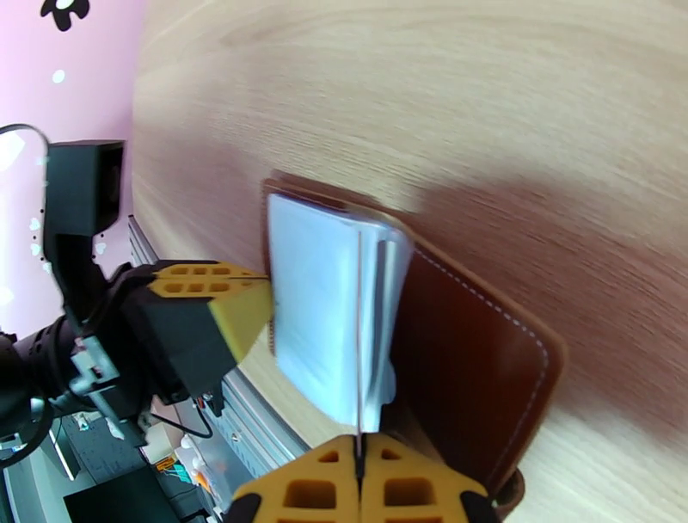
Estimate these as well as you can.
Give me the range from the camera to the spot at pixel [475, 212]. Approximately 10.2 cm.
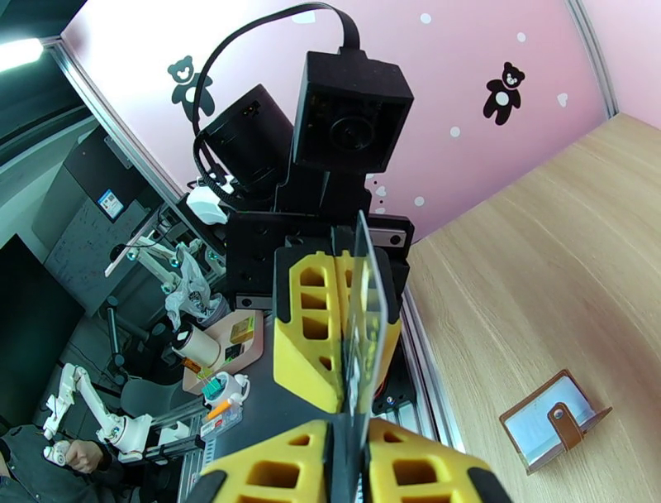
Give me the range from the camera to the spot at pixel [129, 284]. Approximately 268.3 cm.
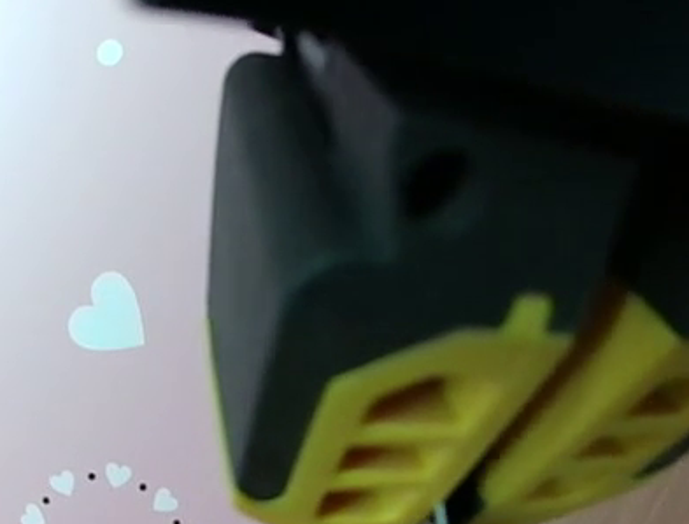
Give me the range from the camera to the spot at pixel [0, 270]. Approximately 56.9 cm.
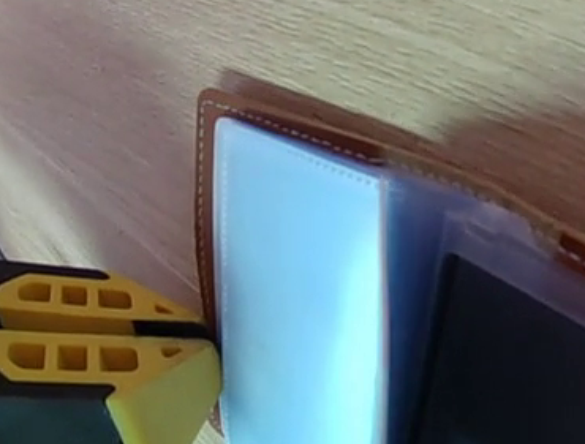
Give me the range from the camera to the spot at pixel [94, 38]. Approximately 22.0 cm.
